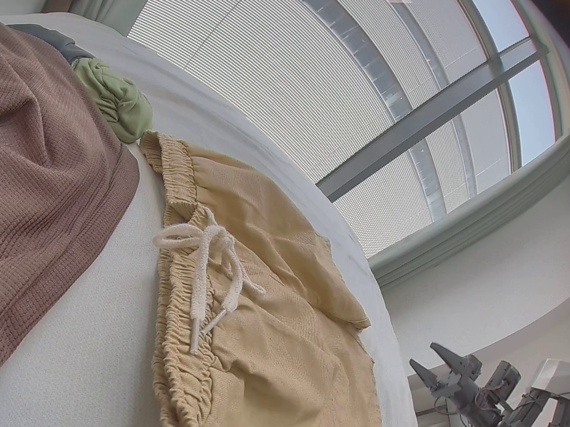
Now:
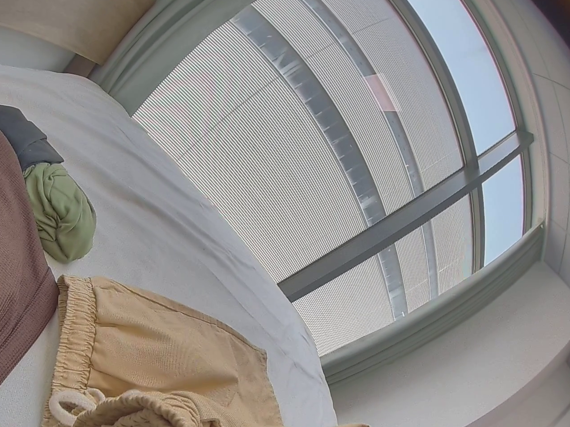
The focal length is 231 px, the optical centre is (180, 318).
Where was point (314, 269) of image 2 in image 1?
[351, 165]
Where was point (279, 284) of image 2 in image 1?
[316, 184]
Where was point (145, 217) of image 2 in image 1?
[184, 110]
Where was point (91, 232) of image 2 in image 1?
[150, 112]
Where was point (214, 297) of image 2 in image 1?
hidden
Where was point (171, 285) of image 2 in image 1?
hidden
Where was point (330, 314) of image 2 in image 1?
[372, 214]
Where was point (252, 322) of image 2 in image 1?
[305, 211]
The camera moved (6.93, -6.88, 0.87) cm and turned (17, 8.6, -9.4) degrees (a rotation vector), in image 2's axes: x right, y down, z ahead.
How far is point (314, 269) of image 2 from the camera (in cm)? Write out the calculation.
In image 1: (351, 165)
Lens distortion: too large to triangulate
Depth by eye ~ 129.7 cm
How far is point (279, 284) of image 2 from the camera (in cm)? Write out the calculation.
In image 1: (316, 184)
Lens distortion: too large to triangulate
Depth by eye ~ 143.4 cm
